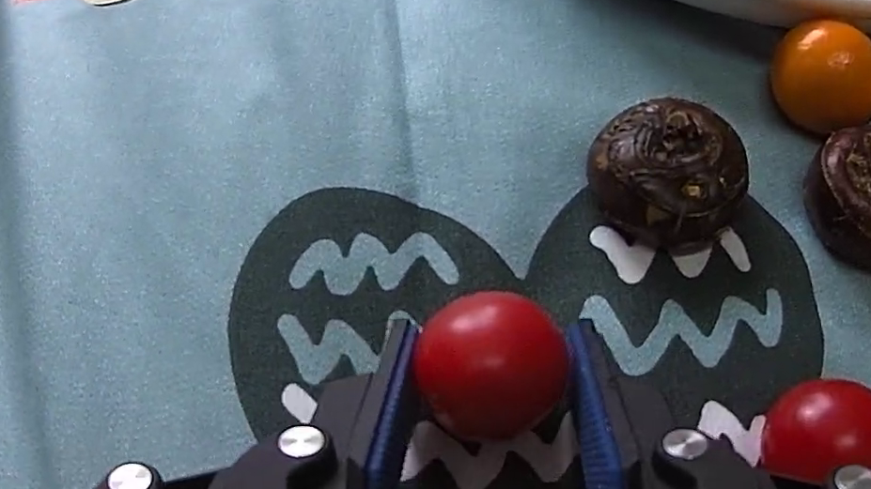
The smooth red tomato at (491, 376) doesn't move, so does the blue heart-patterned cloth at (163, 118) have to travel farther from the camera or closer to the camera to get to it?
Answer: closer
For the smooth red tomato at (491, 376), the stationary target, which direction must the blue heart-patterned cloth at (163, 118) be moved horizontally in the image?
Answer: right
Toward the blue heart-patterned cloth at (163, 118), does the smooth red tomato at (491, 376) need to move up or down in the image?
Answer: up
